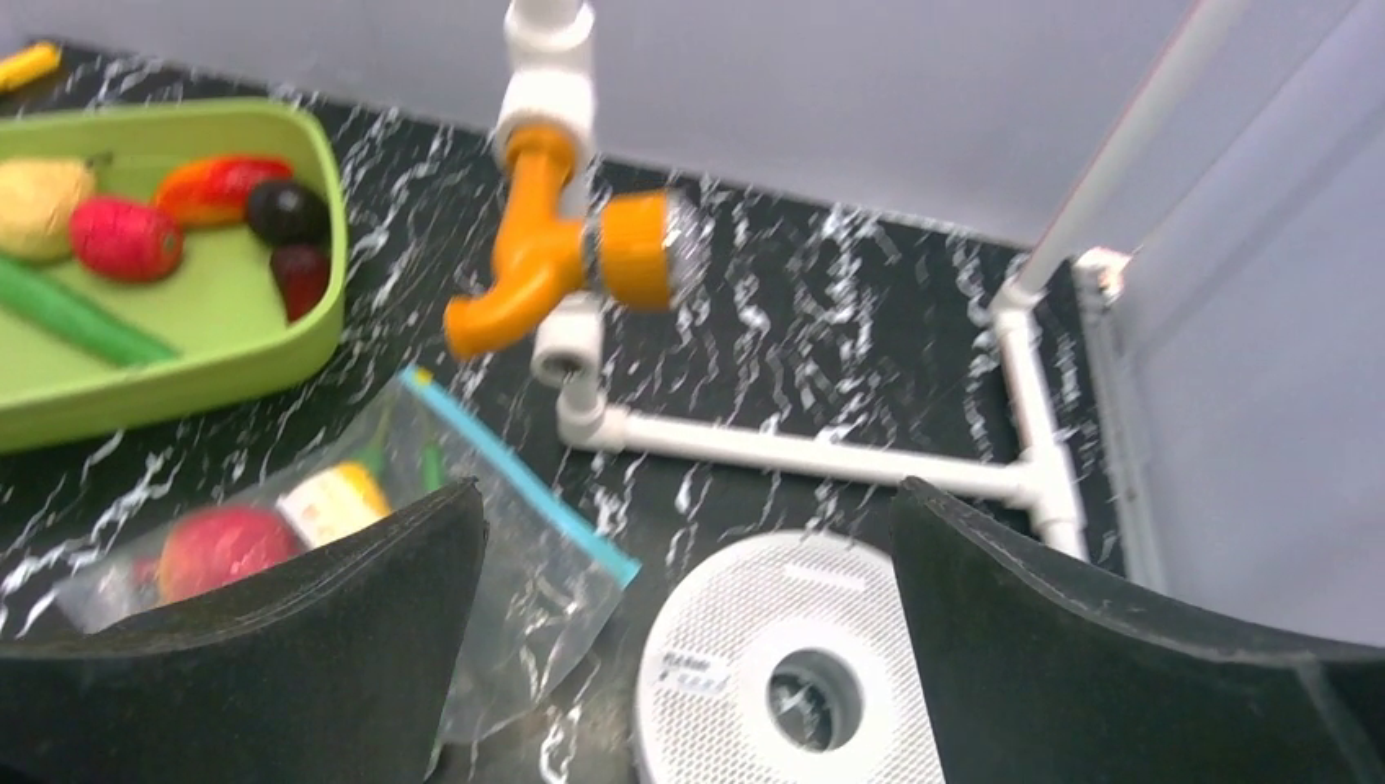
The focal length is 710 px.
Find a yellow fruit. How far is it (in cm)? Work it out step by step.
Position in the image: (44, 183)
Edge pixels: (48, 159), (48, 260)
Span in the image = 260 − 159 = 101 px
Real span ≈ 7.9 cm
Depth = focal length × real span ÷ span in the image = 710 × 7.9 ÷ 101 = 55.5 cm
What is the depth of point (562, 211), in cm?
27.0
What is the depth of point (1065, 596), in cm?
8.5
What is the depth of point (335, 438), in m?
0.522
